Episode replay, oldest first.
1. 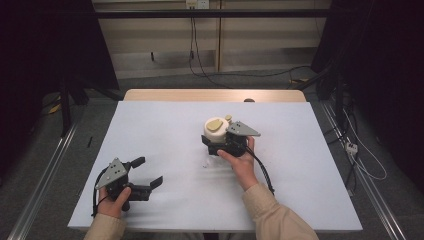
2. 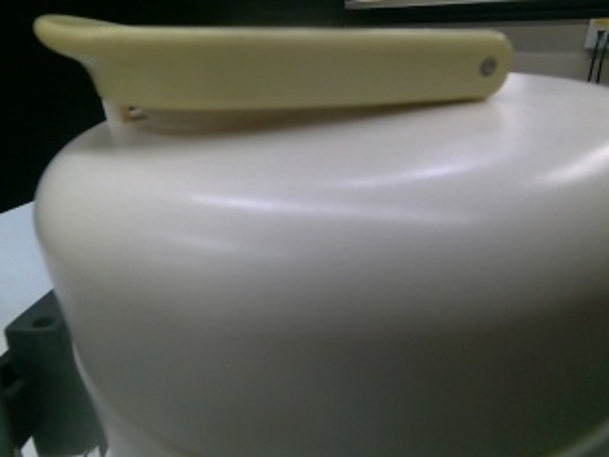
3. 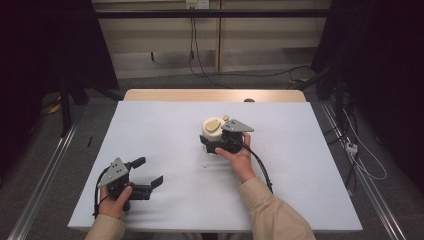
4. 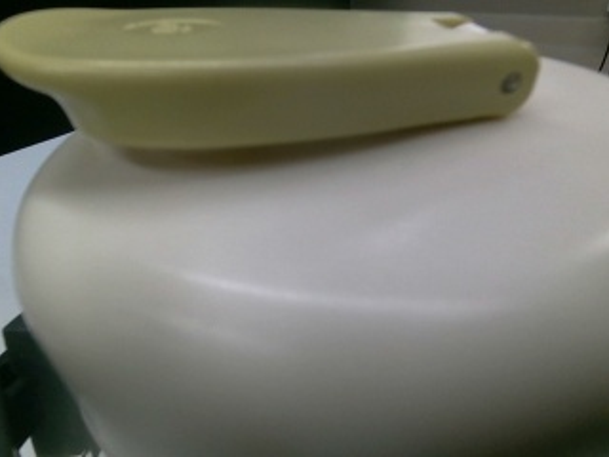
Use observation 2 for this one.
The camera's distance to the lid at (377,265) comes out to 4.5 centimeters.
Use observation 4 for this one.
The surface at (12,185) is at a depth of 30.3 centimeters.
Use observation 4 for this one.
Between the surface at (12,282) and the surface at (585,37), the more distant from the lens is the surface at (585,37).
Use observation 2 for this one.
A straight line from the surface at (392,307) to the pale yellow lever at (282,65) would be 3.6 centimeters long.
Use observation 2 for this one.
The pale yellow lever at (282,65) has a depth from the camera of 5.7 centimeters.
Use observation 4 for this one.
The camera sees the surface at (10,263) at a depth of 22.4 centimeters.
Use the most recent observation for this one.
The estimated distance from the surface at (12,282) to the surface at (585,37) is 126.8 centimeters.
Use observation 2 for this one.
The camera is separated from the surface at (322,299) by 4.5 centimeters.
